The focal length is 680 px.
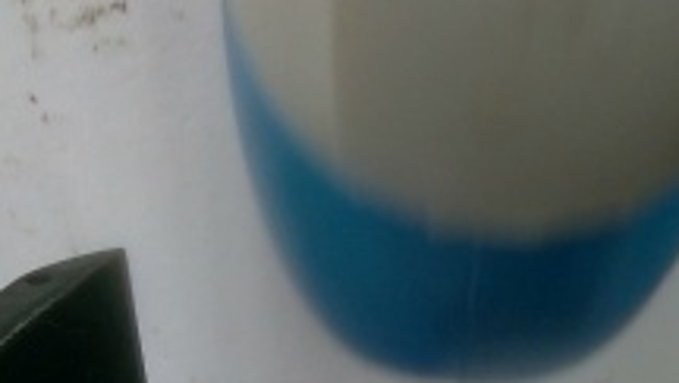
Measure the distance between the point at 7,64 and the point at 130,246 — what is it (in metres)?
0.078

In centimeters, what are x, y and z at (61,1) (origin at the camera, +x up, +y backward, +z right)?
(6.6, -25.8, -9.7)

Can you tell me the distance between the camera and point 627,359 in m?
0.241

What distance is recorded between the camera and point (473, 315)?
0.248 metres

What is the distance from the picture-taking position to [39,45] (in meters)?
0.262

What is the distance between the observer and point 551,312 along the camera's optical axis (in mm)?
243

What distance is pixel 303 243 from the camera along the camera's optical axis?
10.06 inches

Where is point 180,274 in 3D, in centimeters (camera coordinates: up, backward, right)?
(-3.2, -26.7, -6.0)

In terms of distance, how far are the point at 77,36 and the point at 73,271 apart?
0.193 meters

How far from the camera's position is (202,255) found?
0.264 metres

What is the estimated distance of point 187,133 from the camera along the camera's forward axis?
0.843 ft

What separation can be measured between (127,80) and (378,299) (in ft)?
0.396

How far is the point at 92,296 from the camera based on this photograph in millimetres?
86

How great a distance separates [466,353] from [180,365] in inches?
4.46

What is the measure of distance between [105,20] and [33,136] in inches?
2.06

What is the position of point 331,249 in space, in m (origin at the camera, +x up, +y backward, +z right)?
(-0.022, -0.254, -0.002)

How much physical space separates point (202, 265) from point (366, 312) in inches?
2.55

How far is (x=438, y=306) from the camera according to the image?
24.9 cm
